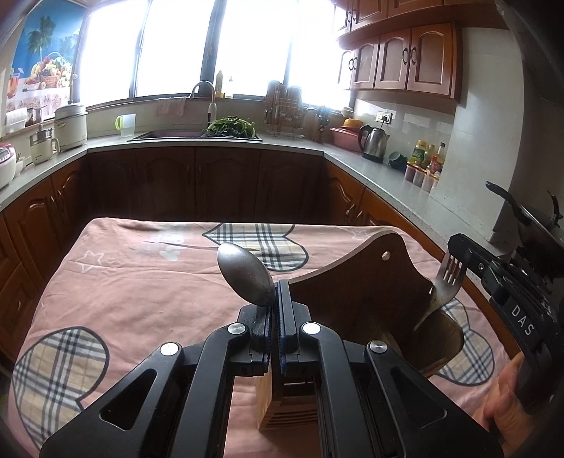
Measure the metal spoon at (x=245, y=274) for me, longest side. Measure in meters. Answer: 0.037
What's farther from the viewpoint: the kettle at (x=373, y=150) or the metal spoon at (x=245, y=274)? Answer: kettle
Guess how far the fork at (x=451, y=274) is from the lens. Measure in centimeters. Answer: 12.7
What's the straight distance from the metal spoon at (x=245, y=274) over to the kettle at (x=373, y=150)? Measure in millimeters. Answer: 1406
